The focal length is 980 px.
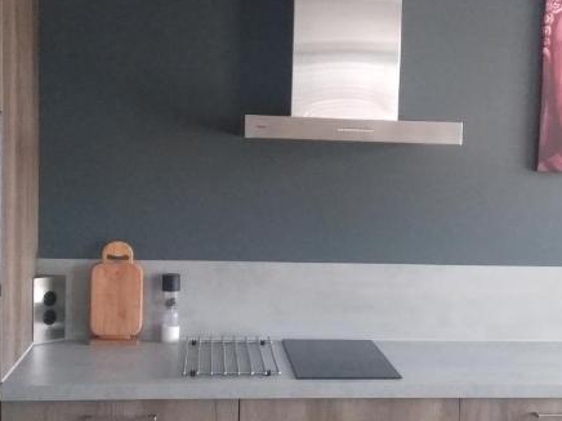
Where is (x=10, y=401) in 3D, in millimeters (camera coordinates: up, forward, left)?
(-499, 2618, 700)

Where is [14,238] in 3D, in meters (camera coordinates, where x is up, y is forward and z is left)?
(-0.08, 2.84, 0.74)

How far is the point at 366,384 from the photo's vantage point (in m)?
2.66

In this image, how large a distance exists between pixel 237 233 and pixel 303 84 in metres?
0.58

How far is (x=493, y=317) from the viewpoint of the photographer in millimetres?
3290

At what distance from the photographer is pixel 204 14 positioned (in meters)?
3.19

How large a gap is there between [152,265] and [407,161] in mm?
906

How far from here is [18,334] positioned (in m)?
2.89

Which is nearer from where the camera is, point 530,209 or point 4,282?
point 4,282

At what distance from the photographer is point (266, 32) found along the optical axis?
3.20 metres

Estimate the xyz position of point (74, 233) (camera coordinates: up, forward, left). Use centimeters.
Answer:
(-8, 321, 66)

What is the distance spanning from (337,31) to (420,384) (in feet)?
3.53

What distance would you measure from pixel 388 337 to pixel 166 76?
112cm

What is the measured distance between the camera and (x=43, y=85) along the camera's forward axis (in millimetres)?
3174

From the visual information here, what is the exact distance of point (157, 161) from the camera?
3212mm

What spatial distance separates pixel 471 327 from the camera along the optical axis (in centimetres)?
329

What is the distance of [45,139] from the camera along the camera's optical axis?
3.19 metres

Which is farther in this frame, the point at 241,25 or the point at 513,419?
the point at 241,25

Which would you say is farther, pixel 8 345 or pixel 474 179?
pixel 474 179

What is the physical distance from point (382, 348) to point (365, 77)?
0.86 meters

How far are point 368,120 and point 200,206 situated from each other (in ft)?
2.14
